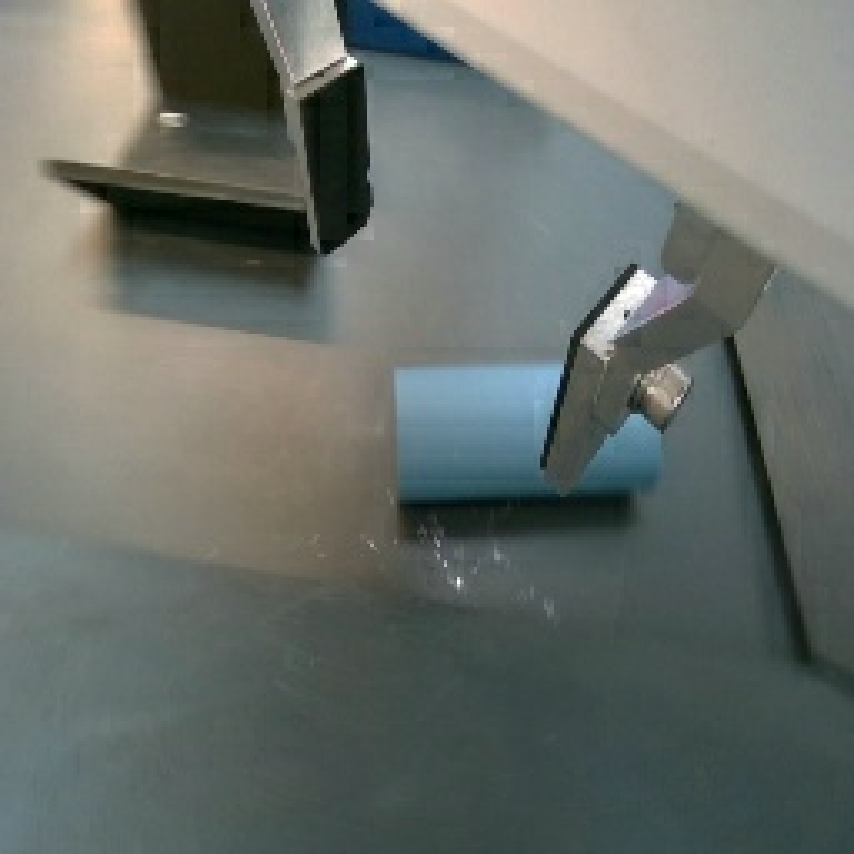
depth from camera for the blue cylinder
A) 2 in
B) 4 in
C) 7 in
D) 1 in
C) 7 in
